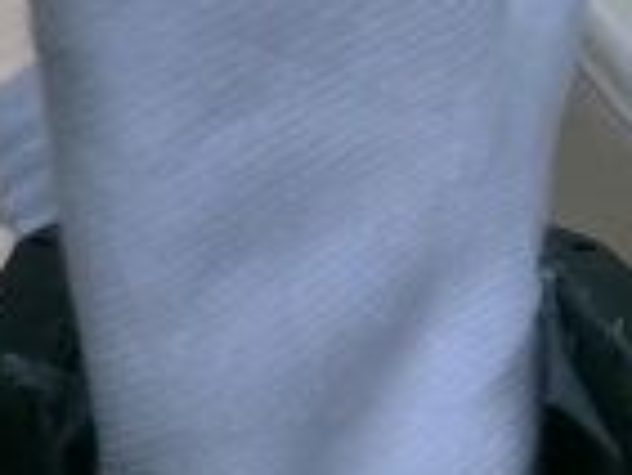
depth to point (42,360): 7.7 cm.
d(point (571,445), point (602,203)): 13.2 cm.
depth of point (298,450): 7.1 cm.
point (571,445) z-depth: 8.3 cm.
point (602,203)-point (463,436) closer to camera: Point (463,436).
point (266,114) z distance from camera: 6.6 cm.
